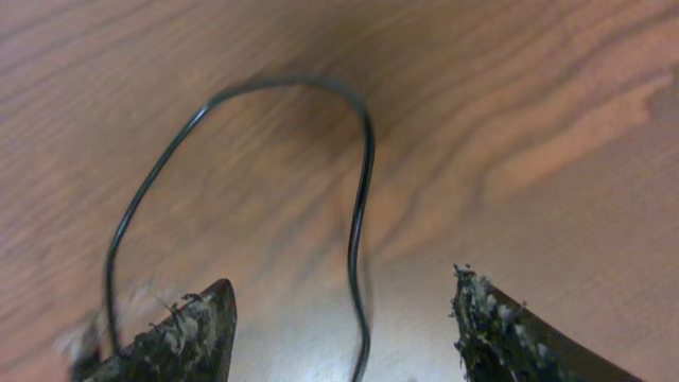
As far as I can tell, the spot at pixel [291, 39] is 20.4 cm from the camera.
The spot at pixel [204, 161] sits 20.4 cm from the camera.
The depth at the spot at pixel [557, 163] is 18.9 cm.
Straight-line distance, the spot at pixel [301, 221] to the spot at pixel [49, 292]: 16.1 cm.
The image puts the spot at pixel [301, 221] at a depth of 19.8 cm.
The distance between the lens and the spot at pixel [180, 105] is 20.7 cm.
